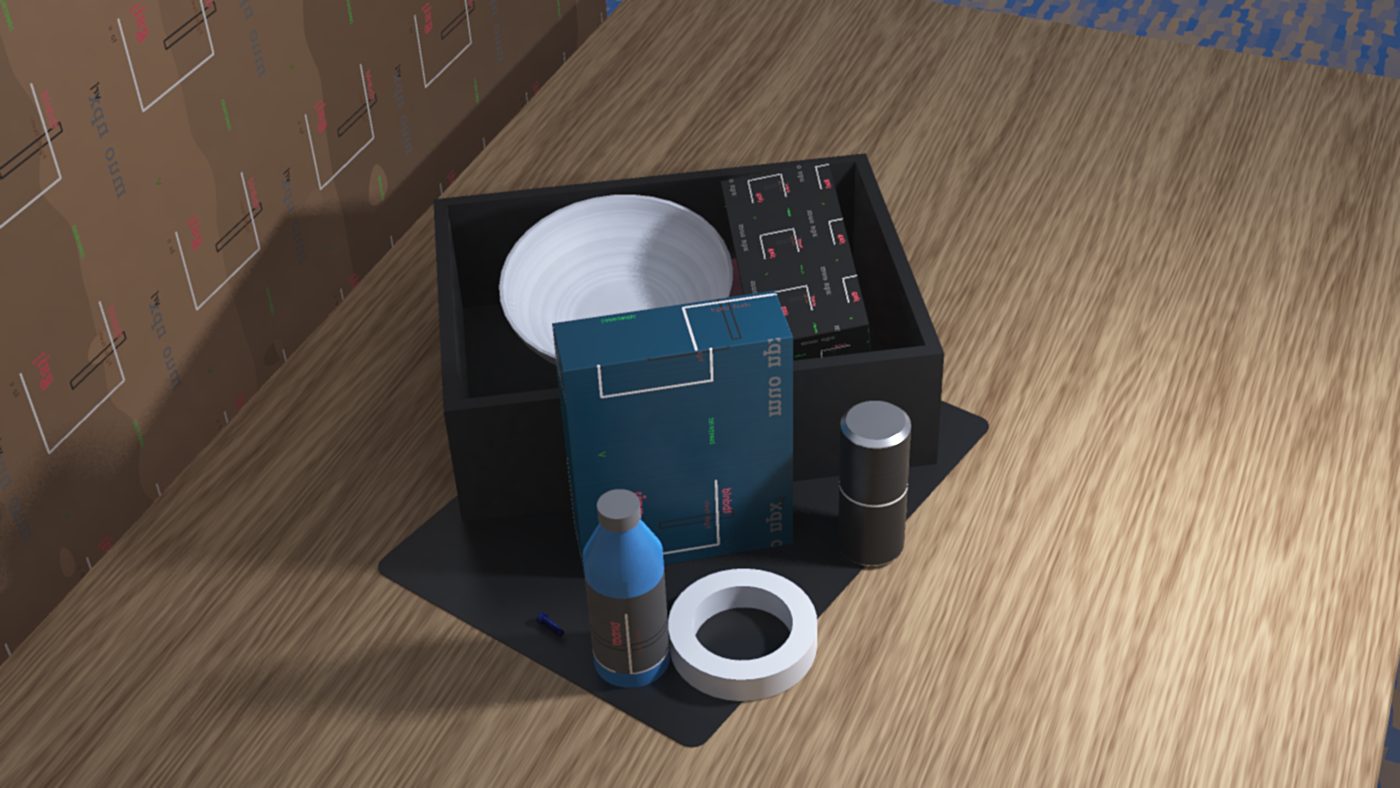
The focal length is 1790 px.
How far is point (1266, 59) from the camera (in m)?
2.004
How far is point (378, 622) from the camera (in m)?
1.398
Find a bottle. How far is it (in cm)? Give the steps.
Position in the image: (626, 594)
Endpoints: (586, 591), (664, 585)
Size in the image = √((664 − 586)² + (591 − 585)²) = 78 px
Actual size ≈ 5.6 cm
Depth = focal length × actual size / size in the image = 1790 × 5.6 / 78 = 128.5 cm
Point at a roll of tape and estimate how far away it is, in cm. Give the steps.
Position in the image: (749, 672)
Endpoints: (669, 635), (816, 635)
Size in the image = 816 − 669 = 147 px
Actual size ≈ 11.0 cm
Depth = focal length × actual size / size in the image = 1790 × 11.0 / 147 = 133.9 cm
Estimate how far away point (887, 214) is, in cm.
158.6
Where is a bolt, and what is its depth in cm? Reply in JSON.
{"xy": [549, 624], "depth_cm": 137.9}
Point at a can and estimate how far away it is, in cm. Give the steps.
Position in the image: (873, 482)
Endpoints: (839, 482), (907, 484)
Size in the image = √((907 − 839)² + (484 − 482)²) = 68 px
Actual size ≈ 5.2 cm
Depth = focal length × actual size / size in the image = 1790 × 5.2 / 68 = 136.9 cm
